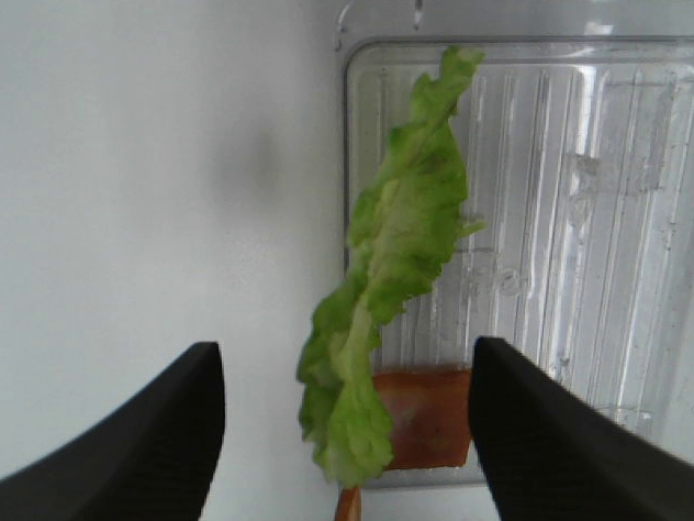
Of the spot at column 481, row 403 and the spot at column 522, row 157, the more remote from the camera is the spot at column 522, row 157.
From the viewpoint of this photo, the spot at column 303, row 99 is 7.1 in away.
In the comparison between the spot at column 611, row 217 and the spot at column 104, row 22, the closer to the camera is the spot at column 104, row 22.
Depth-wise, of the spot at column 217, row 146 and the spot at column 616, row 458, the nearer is the spot at column 616, row 458.
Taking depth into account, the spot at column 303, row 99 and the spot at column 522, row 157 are 3.1 in apart.
